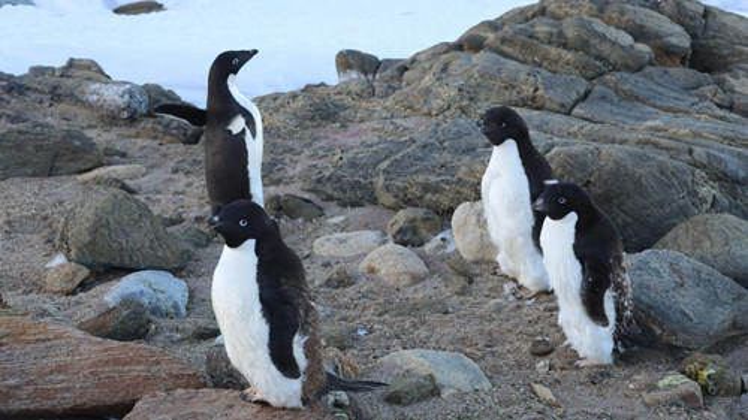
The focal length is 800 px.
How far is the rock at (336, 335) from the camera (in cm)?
460.9
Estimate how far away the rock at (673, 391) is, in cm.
408.2
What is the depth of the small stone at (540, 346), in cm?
468.4
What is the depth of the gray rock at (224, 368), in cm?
389.3
